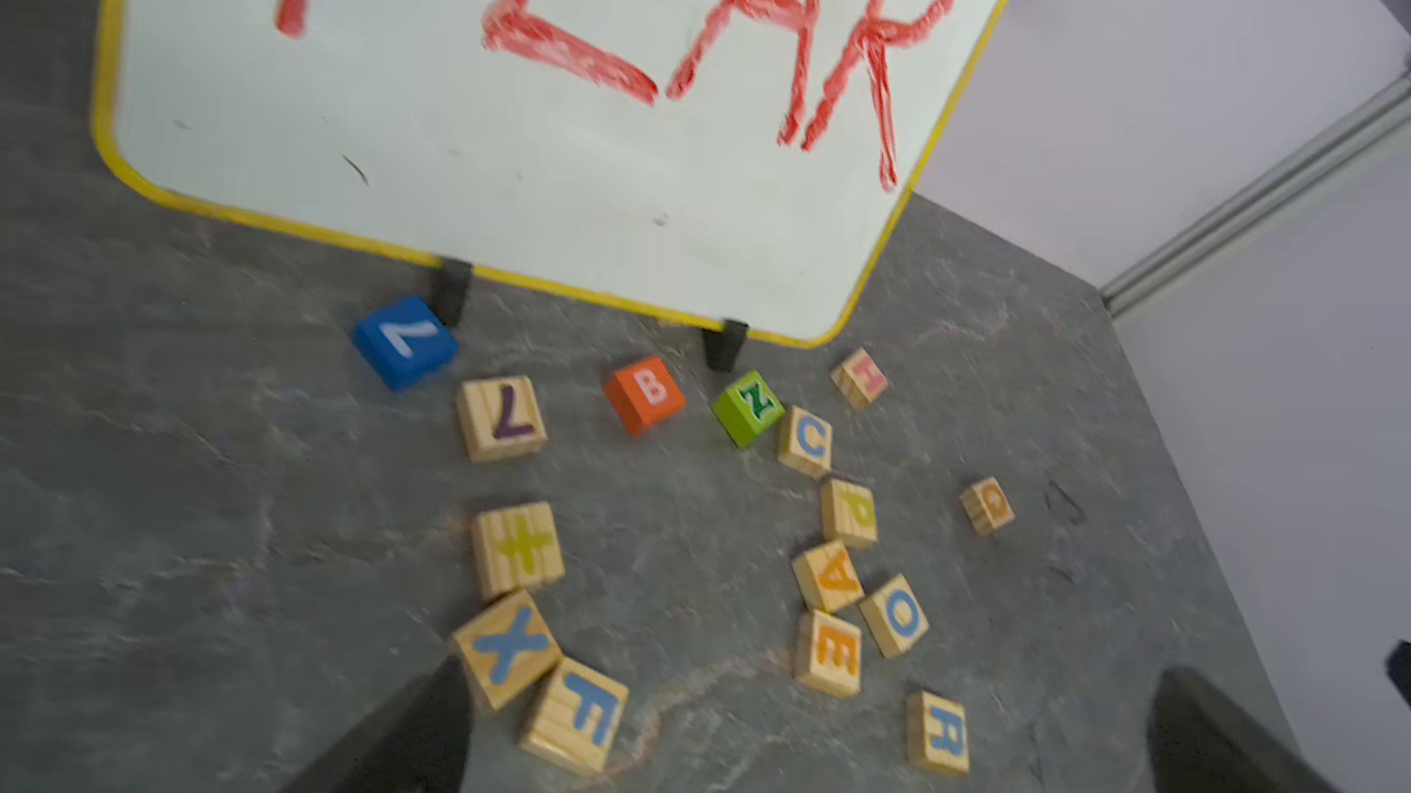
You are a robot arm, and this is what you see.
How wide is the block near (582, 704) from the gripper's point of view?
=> ~3.3 centimeters
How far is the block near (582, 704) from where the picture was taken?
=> ~26.7 centimeters
